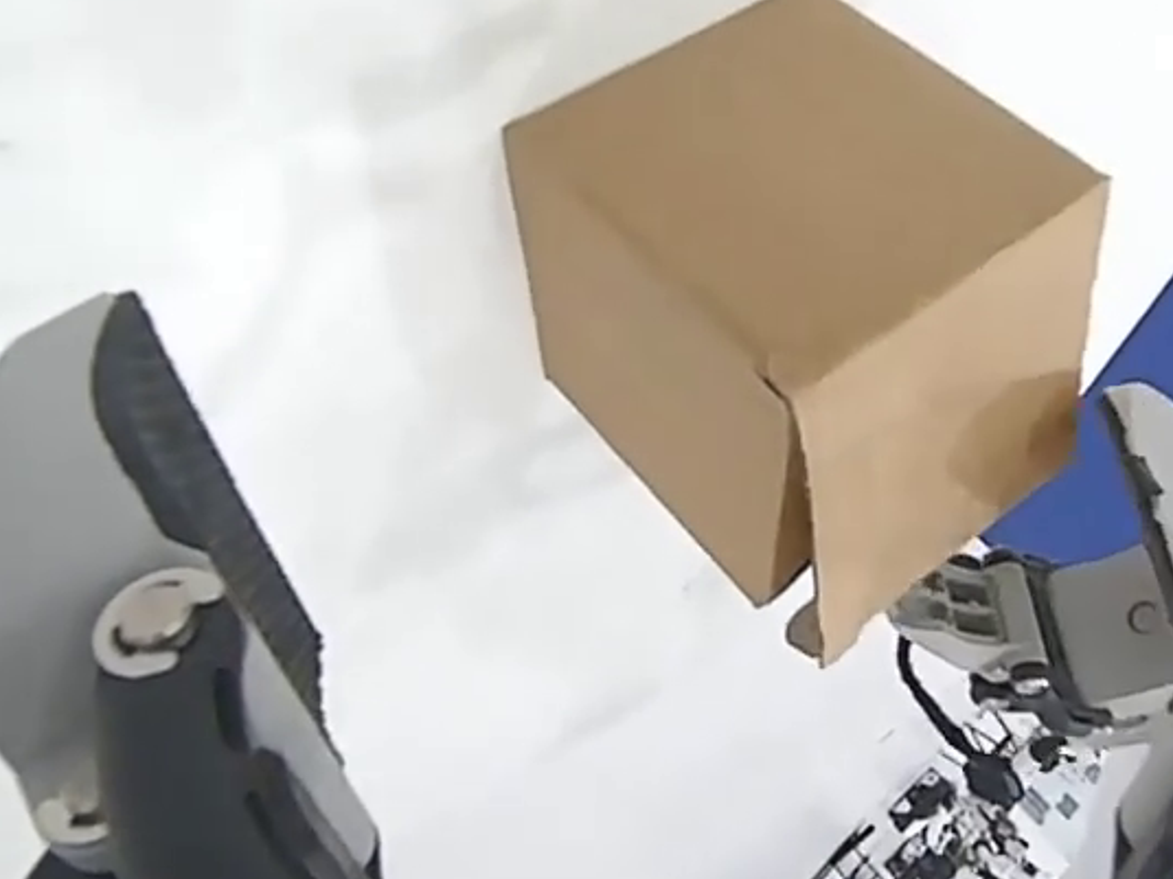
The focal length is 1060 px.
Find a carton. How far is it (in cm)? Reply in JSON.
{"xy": [792, 255], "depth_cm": 17.9}
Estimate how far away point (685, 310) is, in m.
0.176
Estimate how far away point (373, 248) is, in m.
0.193
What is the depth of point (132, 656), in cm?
7.6
